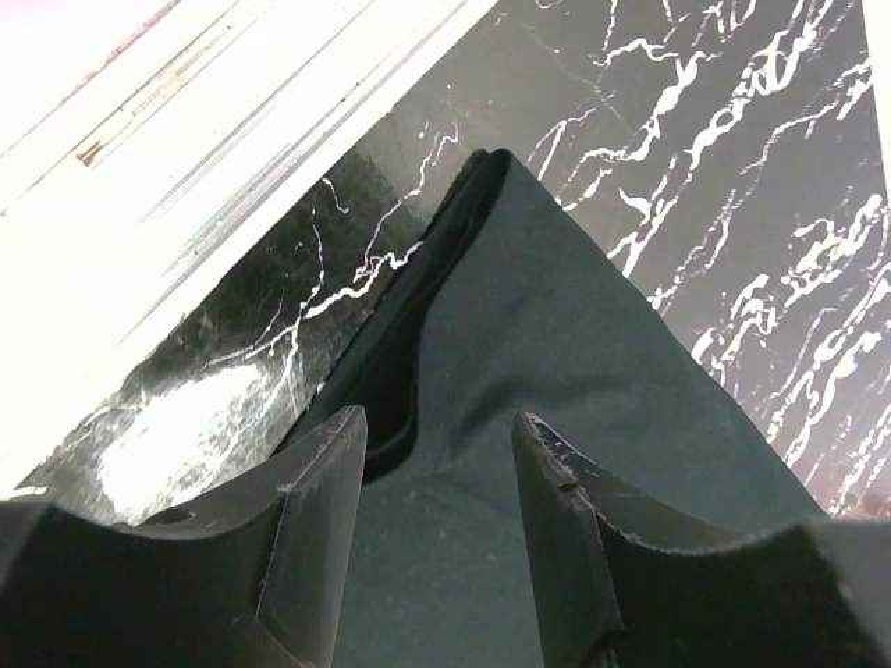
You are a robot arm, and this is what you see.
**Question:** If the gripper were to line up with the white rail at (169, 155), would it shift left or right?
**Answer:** Left.

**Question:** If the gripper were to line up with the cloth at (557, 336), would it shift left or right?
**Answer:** Right.

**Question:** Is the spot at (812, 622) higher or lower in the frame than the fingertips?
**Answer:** Lower.

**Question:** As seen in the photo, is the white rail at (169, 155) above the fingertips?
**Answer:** Yes.

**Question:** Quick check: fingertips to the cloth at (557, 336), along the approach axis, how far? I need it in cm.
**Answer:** 7.4 centimetres.

